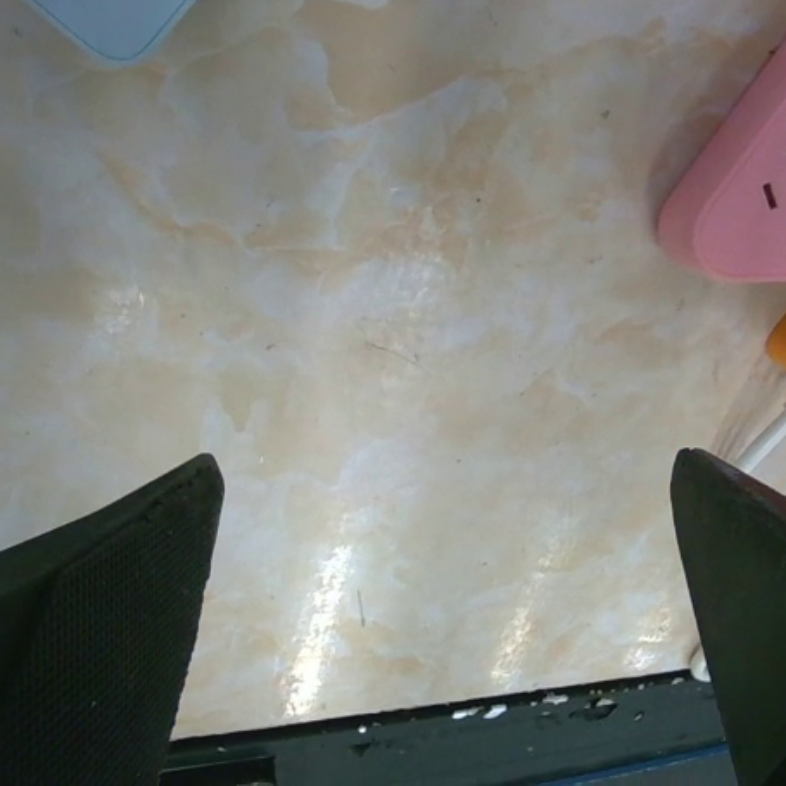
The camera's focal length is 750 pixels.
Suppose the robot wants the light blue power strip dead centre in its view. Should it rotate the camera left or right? left
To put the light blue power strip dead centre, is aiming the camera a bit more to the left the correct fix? yes
